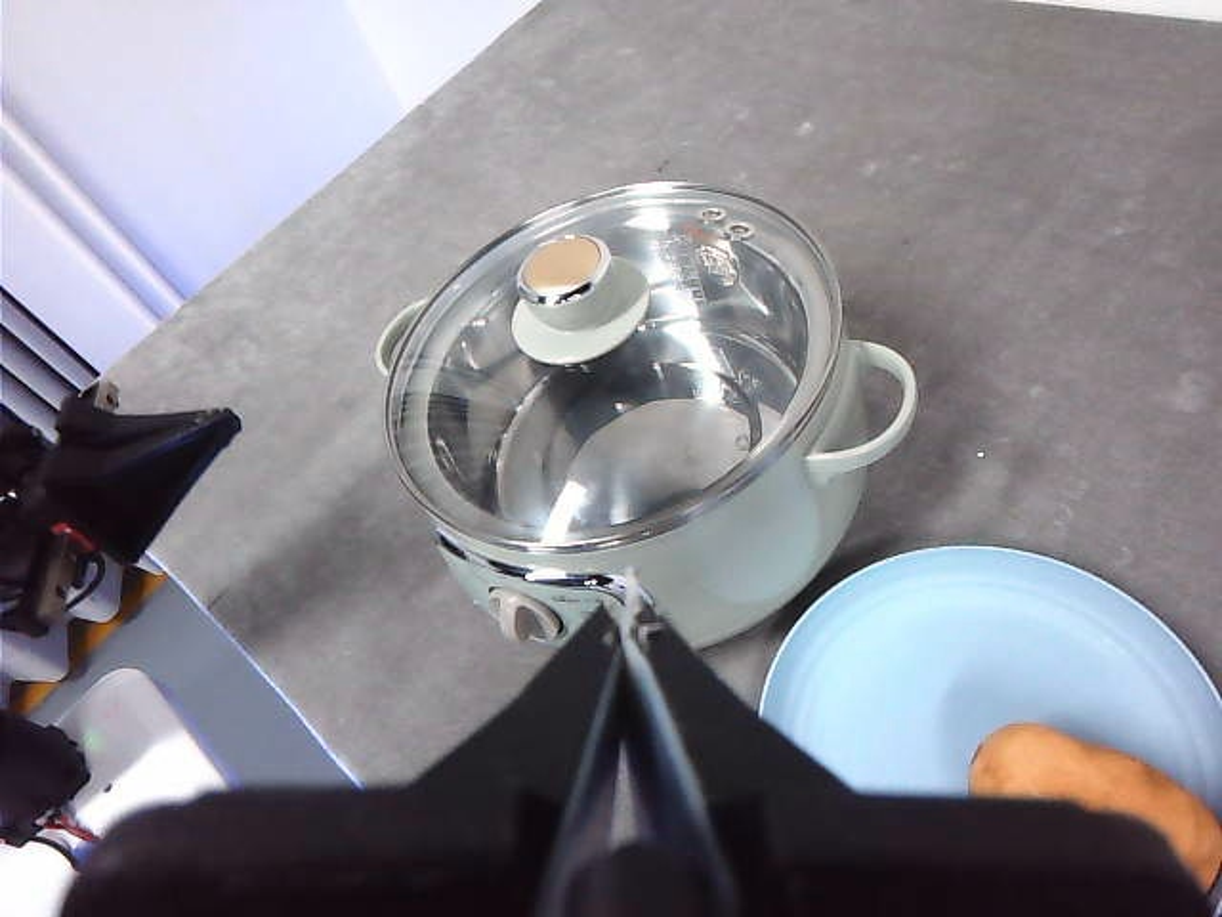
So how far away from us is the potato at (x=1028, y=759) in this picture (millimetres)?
345 mm
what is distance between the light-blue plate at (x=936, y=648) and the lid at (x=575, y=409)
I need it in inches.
9.8 in
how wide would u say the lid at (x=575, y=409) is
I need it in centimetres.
23.4 cm
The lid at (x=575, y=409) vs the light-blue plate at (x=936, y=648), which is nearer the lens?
the light-blue plate
